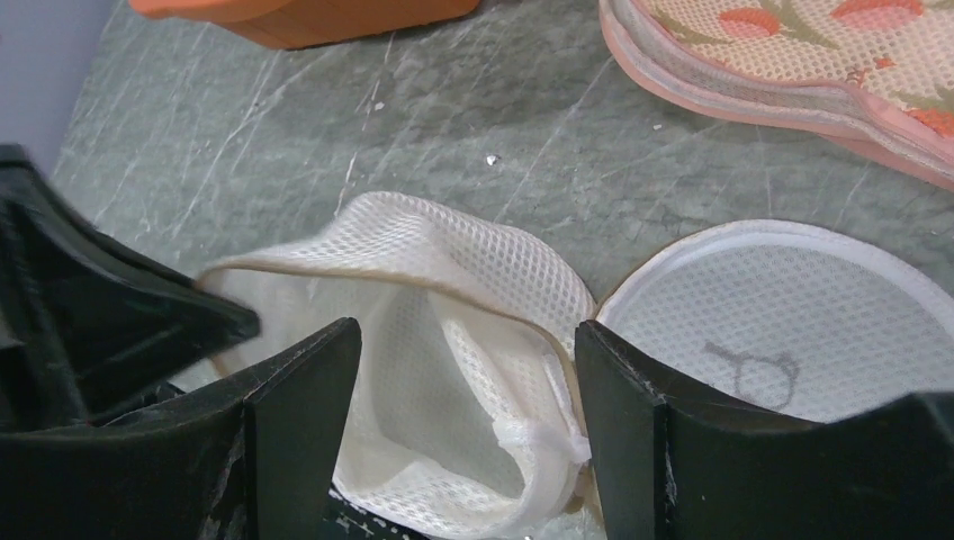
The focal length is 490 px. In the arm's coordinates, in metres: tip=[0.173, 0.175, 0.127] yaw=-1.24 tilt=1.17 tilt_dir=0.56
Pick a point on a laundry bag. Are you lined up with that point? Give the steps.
Laundry bag: at (465, 455)
Going straight down, the gripper lands at: (555, 347)
Error right in the picture ≈ -0.072 m
Error up in the picture ≈ -0.053 m
Picture right, in the arm's axes = (cos(yaw), sin(yaw)) = (cos(-1.24), sin(-1.24)) = (0.325, -0.946)
Picture up, in the arm's axes = (-sin(yaw), cos(yaw)) = (0.946, 0.325)
Move = error right × picture right + error up × picture up = -0.072 × (0.325, -0.946) + (-0.053) × (0.946, 0.325) = (-0.074, 0.051) m
Goal = tip + move = (0.173, 0.175) + (-0.074, 0.051) = (0.099, 0.226) m
Length of the move = √((-0.074)² + 0.051²) = 0.090 m
Lined up (within 0.02 m)? 0.090 ≥ 0.02, so no
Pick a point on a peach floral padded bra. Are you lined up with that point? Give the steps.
Peach floral padded bra: at (833, 68)
Going straight down, the gripper lands at: (555, 347)
Error right in the picture ≈ 0.120 m
Error up in the picture ≈ 0.111 m
Picture right, in the arm's axes = (cos(yaw), sin(yaw)) = (cos(-1.24), sin(-1.24)) = (0.325, -0.946)
Picture up, in the arm's axes = (-sin(yaw), cos(yaw)) = (0.946, 0.325)
Move = error right × picture right + error up × picture up = 0.120 × (0.325, -0.946) + 0.111 × (0.946, 0.325) = (0.144, -0.077) m
Goal = tip + move = (0.173, 0.175) + (0.144, -0.077) = (0.317, 0.098) m
Length of the move = √(0.144² + (-0.077)²) = 0.163 m
Lined up (within 0.02 m)? 0.163 ≥ 0.02, so no
